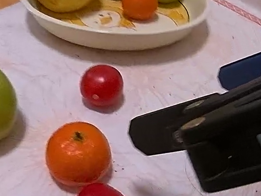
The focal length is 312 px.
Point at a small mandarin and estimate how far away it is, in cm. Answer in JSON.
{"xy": [77, 153], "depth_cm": 16.8}
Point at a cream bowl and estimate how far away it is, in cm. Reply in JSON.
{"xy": [191, 24], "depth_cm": 24.9}
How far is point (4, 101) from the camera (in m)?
0.183
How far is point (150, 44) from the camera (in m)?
0.251
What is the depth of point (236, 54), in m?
0.282
